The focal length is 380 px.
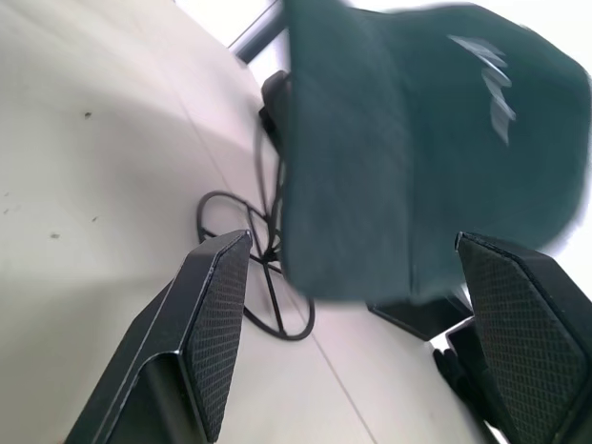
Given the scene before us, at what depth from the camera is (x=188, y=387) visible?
0.062 meters

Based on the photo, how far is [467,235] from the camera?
99 millimetres

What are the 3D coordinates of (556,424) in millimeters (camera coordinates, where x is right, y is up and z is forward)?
(44, -34, 64)

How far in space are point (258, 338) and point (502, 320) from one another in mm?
162

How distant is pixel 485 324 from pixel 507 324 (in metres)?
0.011

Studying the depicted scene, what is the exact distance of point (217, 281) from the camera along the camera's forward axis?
0.244 ft

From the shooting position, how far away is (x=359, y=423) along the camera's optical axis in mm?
257

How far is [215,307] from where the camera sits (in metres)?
0.073

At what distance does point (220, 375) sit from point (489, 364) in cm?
6.0

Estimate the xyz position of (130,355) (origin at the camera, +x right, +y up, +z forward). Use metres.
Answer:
(-0.026, -0.021, 0.058)

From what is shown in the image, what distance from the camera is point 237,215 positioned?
304 mm

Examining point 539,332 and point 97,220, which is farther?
point 97,220

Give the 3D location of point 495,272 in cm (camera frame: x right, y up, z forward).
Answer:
(4.4, -1.1, 8.3)

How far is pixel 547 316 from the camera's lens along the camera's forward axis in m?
0.065

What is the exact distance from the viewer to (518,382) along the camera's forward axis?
73mm

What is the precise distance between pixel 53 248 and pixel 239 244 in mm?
91

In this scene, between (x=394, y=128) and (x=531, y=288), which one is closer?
(x=531, y=288)

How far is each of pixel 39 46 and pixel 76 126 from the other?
0.231ft

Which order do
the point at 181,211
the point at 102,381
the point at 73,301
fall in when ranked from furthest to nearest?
the point at 181,211 → the point at 73,301 → the point at 102,381

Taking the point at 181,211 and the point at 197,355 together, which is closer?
the point at 197,355

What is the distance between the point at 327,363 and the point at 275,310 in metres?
0.060

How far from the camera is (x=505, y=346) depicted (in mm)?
78

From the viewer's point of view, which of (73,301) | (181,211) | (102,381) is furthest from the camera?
(181,211)
